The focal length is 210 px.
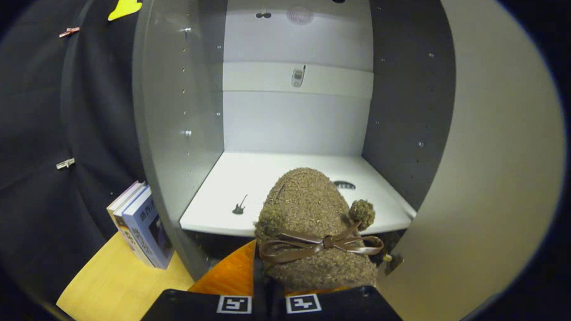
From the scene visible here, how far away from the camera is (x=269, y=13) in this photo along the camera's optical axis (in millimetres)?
342

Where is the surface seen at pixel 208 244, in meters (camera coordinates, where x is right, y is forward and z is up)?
(-0.139, 0.332, -0.179)

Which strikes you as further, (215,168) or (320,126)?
(320,126)

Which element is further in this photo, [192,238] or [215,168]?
[215,168]

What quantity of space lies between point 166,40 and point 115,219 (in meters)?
0.40

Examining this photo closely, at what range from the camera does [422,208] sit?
0.23m

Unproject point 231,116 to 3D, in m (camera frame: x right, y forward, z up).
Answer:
(-0.120, 0.445, 0.115)

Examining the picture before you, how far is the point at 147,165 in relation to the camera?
0.17 m

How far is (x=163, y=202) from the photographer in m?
0.19

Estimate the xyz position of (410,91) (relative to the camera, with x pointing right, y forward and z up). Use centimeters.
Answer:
(20.9, 27.7, 12.7)

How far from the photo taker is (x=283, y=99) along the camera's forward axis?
1.427ft

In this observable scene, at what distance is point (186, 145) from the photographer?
0.25m

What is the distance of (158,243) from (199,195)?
279 millimetres

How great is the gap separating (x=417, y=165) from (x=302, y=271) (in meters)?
0.27

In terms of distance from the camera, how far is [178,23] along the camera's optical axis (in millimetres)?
171

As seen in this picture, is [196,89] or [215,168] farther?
[215,168]

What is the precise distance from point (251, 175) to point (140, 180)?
58.0 cm

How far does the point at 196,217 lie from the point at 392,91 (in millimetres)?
404

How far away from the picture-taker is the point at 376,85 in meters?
0.40

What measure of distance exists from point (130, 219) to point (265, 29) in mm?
540

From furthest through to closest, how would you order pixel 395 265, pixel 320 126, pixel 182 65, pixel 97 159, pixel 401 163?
pixel 97 159
pixel 320 126
pixel 401 163
pixel 395 265
pixel 182 65

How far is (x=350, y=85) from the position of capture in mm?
423

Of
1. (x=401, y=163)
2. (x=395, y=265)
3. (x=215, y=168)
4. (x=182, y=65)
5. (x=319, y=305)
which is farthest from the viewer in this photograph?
(x=215, y=168)
